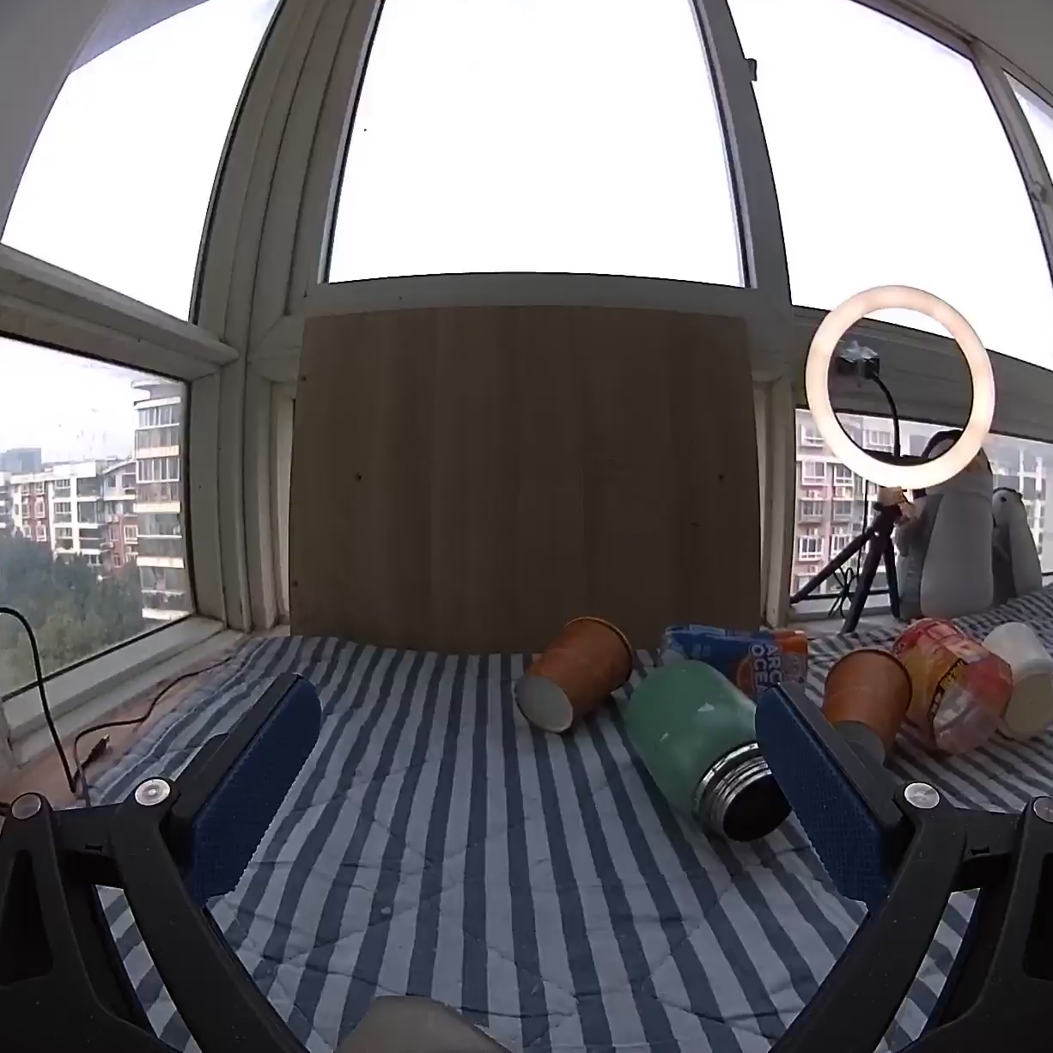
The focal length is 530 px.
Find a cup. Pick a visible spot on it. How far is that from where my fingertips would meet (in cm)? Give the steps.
Where the fingertips would meet: pixel (537, 660), depth ~ 13.1 cm
Cup: pixel (586, 663), depth ~ 39.4 cm
Ahead = object depth - fingertip depth = 39.4 - 13.1 = 26.3 cm
Right of the fingertips ~ 3.7 cm
Down from the fingertips ~ 7.3 cm
Straight-line distance = sqrt(ahead**2 + right**2 + down**2) = sqrt(26.3**2 + 3.7**2 + 7.3**2) = 27.5 cm
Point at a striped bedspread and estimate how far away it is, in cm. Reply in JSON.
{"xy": [461, 857], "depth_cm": 23.1}
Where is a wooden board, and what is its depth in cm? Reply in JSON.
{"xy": [500, 473], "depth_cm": 58.5}
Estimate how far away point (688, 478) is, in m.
0.589
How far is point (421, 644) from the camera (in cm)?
57.5
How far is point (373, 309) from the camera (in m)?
0.621
